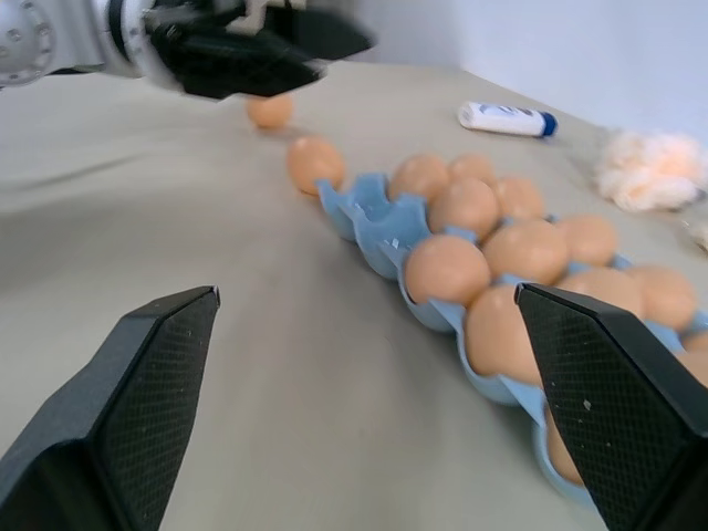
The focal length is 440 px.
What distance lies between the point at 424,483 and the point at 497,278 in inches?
4.38

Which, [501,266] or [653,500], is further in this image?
[501,266]

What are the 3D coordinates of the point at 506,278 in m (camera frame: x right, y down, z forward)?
(0.081, 0.009, 0.221)

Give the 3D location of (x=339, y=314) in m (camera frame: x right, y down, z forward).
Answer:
(-0.004, 0.029, 0.233)

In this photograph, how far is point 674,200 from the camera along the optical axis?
429 mm

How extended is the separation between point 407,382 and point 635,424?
0.468 feet

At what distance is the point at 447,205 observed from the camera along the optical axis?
271 mm

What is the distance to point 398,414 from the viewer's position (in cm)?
18.5

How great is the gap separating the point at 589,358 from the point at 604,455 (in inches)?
0.61

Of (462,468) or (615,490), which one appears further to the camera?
(462,468)

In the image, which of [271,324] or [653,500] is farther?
[271,324]

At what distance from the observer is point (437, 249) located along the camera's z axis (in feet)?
0.70

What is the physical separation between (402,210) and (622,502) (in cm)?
22.2

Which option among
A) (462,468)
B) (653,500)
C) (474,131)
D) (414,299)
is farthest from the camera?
(474,131)

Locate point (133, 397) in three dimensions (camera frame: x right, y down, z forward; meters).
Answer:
(-0.031, 0.020, 0.063)

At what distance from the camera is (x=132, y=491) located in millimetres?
62

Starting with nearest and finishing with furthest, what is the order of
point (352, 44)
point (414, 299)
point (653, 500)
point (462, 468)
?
point (653, 500) → point (462, 468) → point (414, 299) → point (352, 44)

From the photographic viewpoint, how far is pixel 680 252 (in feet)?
1.19

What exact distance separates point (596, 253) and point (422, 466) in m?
0.17

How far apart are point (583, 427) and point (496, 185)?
0.817 ft

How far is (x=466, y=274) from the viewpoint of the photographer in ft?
0.68

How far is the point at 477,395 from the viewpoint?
0.20m

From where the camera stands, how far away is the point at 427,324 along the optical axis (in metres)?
0.22
